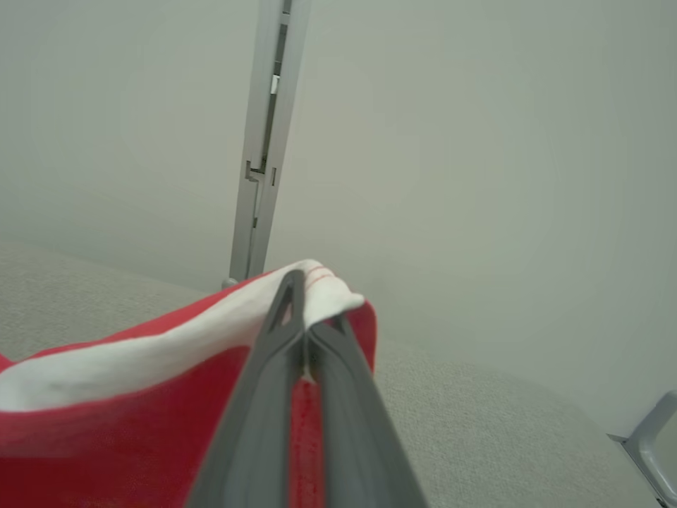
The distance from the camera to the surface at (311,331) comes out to 8.4 cm.
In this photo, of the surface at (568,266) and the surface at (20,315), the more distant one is the surface at (568,266).
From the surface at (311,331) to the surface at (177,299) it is 39.1 cm.
